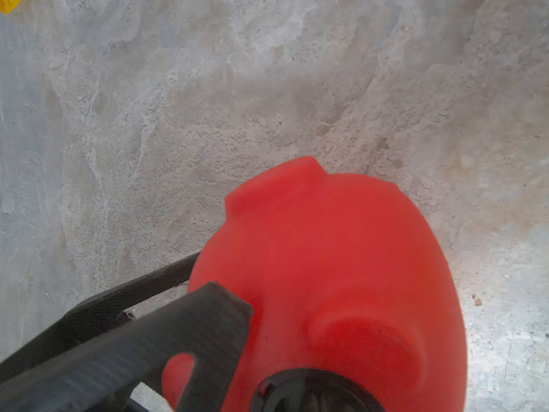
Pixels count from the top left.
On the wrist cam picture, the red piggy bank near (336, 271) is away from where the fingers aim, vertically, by 4 cm up.
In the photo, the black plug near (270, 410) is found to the left of the gripper.
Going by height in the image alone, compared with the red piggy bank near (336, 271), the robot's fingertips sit lower.
